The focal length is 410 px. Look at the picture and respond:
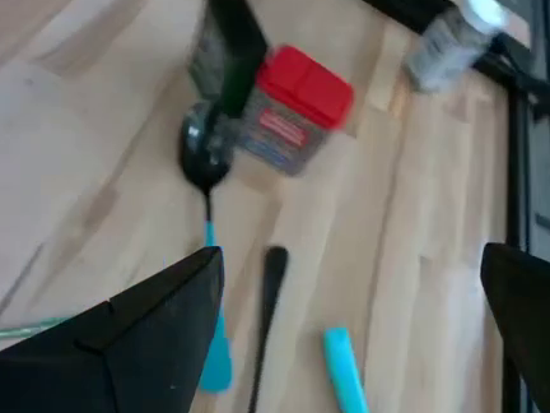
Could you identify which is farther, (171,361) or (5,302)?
(5,302)

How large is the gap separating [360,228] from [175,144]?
164 millimetres

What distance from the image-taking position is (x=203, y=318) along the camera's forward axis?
0.312 feet

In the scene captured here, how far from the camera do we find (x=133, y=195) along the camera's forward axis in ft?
0.988

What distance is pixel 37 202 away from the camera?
28.1 cm

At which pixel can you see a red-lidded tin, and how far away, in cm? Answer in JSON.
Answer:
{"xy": [294, 103], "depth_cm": 27.9}

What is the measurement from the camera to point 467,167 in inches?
16.71

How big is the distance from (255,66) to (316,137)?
0.064m

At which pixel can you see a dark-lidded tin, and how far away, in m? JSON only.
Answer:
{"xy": [231, 47], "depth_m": 0.281}

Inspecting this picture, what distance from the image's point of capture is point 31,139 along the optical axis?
0.295 m

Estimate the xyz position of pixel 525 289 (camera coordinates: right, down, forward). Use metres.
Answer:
(0.056, 0.019, 0.088)

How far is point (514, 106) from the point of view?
0.486m

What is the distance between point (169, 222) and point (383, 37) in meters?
0.331

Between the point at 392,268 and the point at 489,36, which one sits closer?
the point at 392,268

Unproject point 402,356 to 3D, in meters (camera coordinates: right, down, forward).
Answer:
(0.099, 0.116, 0.314)

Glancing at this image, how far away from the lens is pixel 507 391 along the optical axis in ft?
1.066

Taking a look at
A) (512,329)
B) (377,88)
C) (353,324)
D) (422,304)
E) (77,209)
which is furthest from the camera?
(377,88)

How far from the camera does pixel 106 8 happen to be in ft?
1.176

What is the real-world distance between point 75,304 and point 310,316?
0.151m
